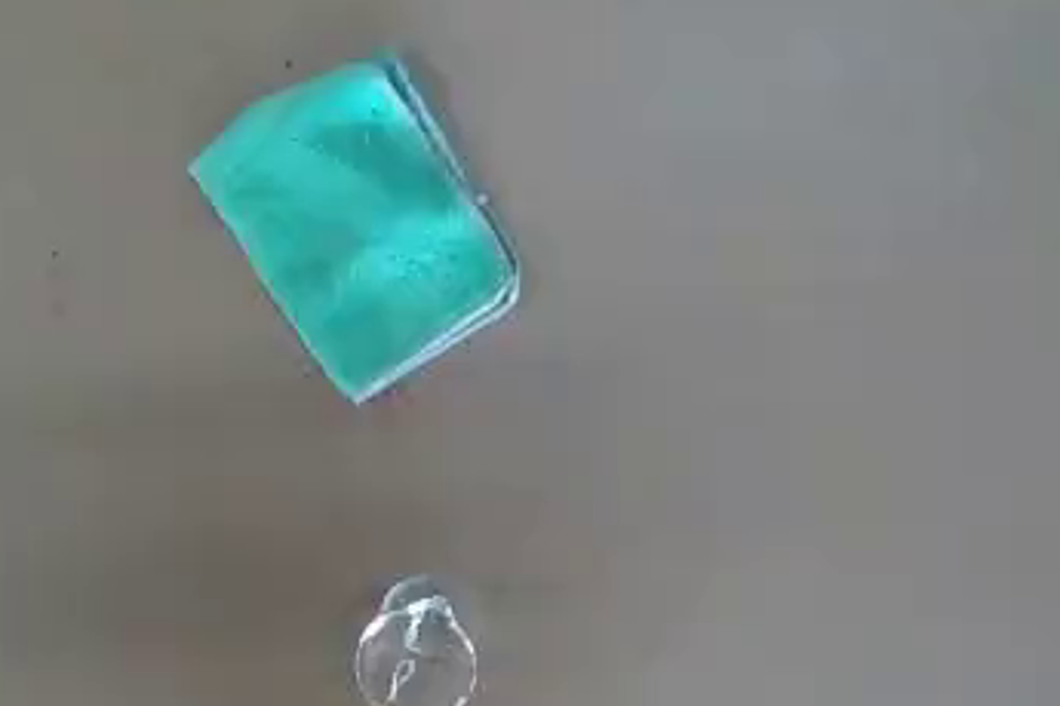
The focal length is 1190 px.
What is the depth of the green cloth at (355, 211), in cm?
57.7
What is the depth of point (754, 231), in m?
0.59
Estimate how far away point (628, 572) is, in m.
0.63
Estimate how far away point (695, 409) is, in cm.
61.2
